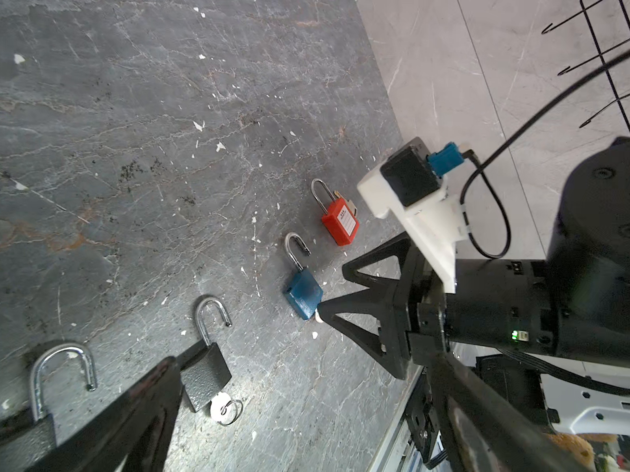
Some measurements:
If I poke the right side of the blue padlock at column 302, row 292, as seen in the image, does it move closer to the black padlock at column 205, row 374?
Answer: Yes.
To guide a person at the camera from the black padlock at column 205, row 374 to the blue padlock at column 302, row 292, do I say go right or left?
Answer: Right.
If the photo were read like a map with north at the top, which of the black padlock at column 205, row 374 or the blue padlock at column 302, row 292 would be further south?
Answer: The black padlock.
Would moving the gripper left in the camera's view bring it closer to the red padlock at column 339, row 220?
Answer: No.
